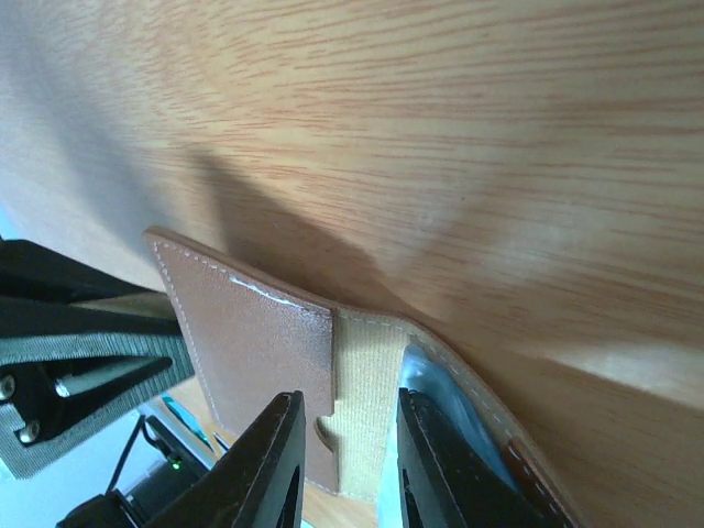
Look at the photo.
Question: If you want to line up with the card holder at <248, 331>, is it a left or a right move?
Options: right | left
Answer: left

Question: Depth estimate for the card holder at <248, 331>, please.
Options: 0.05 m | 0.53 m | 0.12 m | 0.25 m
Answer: 0.12 m

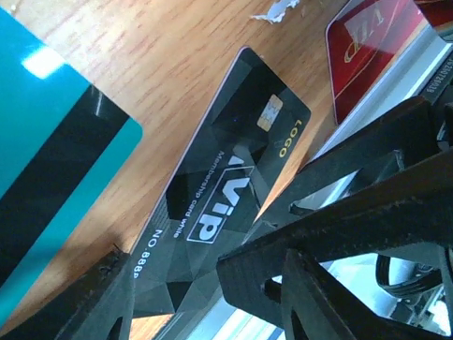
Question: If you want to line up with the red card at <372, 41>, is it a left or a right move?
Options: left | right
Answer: right

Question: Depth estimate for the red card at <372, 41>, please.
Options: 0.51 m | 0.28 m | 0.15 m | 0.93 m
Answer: 0.15 m

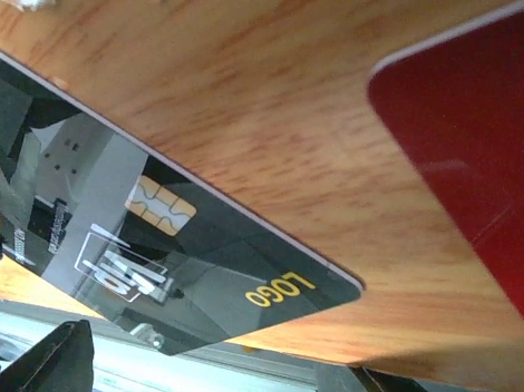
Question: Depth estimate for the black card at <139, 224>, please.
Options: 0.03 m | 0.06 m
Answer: 0.06 m

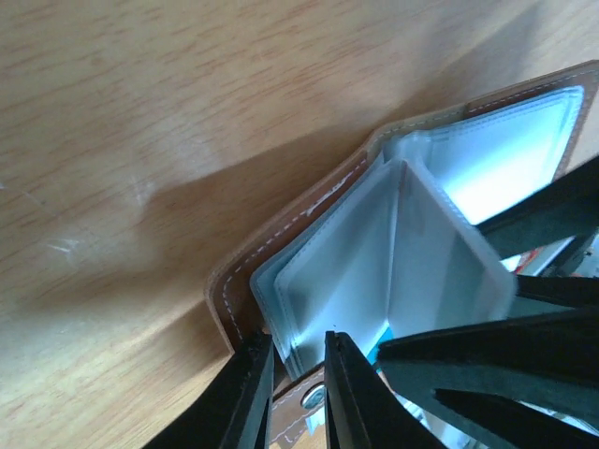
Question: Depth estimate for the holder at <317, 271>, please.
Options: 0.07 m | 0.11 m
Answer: 0.11 m

